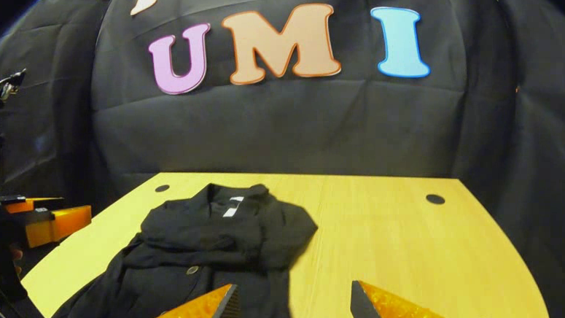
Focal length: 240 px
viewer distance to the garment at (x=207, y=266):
0.349 m
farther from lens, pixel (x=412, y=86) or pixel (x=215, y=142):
pixel (x=215, y=142)
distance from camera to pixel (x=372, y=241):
0.405 m
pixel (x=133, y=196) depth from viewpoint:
0.718 m
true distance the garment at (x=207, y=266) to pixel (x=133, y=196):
0.547 m
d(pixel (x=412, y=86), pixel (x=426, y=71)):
0.084 m
